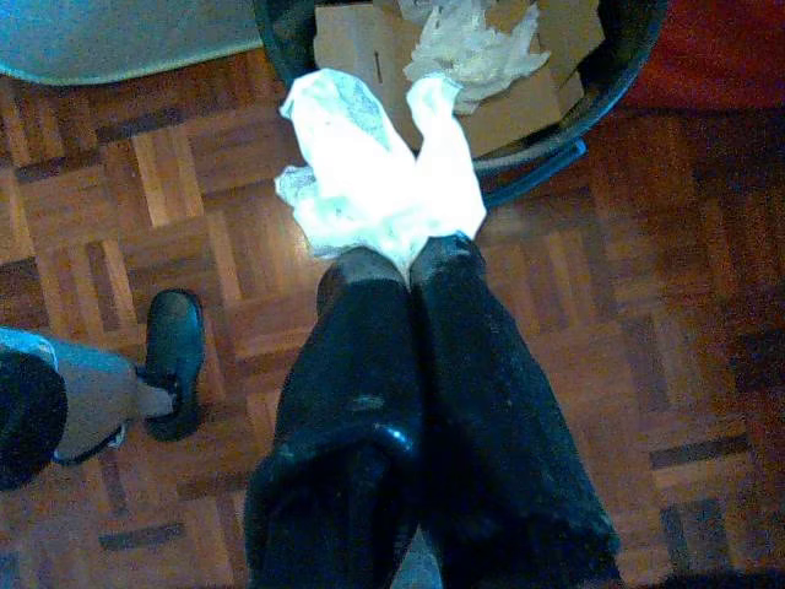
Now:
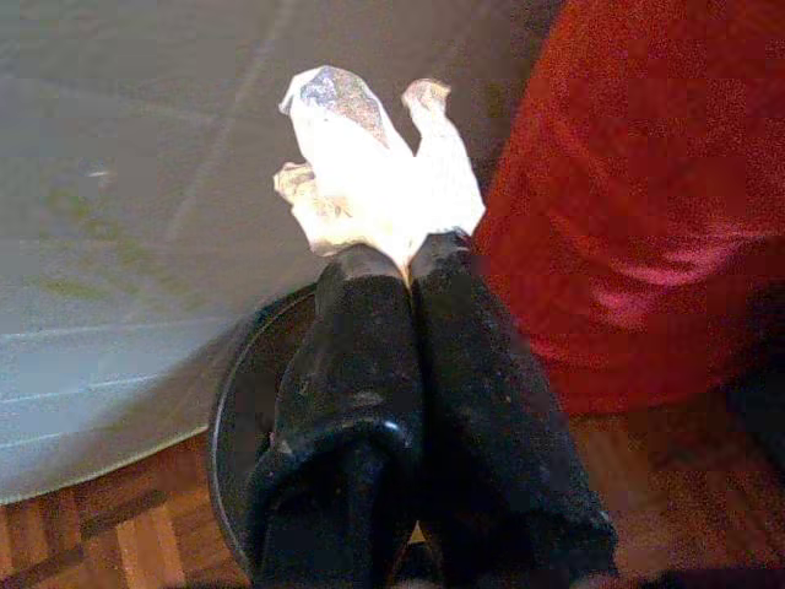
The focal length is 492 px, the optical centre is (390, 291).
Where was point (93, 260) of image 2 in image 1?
out of view
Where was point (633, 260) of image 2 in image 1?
out of view
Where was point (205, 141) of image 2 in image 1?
out of view
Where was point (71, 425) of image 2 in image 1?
out of view
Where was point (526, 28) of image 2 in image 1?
out of view
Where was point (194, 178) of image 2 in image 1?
out of view
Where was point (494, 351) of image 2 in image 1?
on the gripper
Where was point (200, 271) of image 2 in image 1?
out of view
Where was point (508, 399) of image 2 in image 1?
on the gripper
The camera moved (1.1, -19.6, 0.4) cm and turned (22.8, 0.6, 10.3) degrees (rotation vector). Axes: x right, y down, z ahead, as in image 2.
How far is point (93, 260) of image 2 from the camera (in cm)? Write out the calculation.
Match in image 1: out of view, so can't triangulate
Estimated depth ≈ 28.7 cm
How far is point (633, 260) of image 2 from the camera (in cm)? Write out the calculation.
Match in image 1: out of view, so can't triangulate
Estimated depth ≈ 26.3 cm
